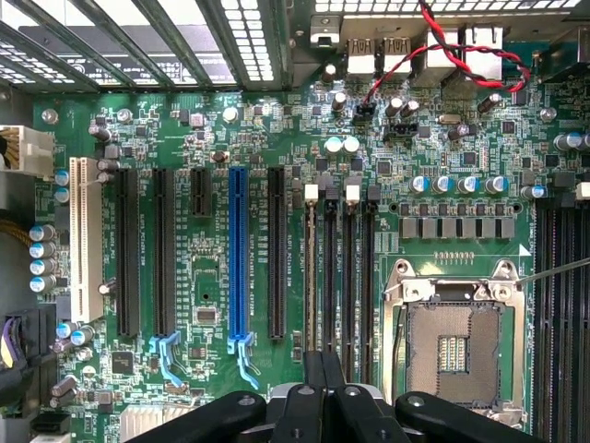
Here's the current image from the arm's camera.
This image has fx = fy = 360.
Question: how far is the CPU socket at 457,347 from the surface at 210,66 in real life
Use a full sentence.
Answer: In the real scene, the surface at 210,66 and the CPU socket at 457,347 are separated by 8.1 inches, point to point.

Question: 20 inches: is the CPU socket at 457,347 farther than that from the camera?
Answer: nope

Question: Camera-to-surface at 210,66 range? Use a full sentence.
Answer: In camera coordinates, the surface at 210,66 has a depth of 7.8 inches.

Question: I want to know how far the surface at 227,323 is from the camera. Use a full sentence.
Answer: Judging by eye, the surface at 227,323 is 7.9 inches from the camera.

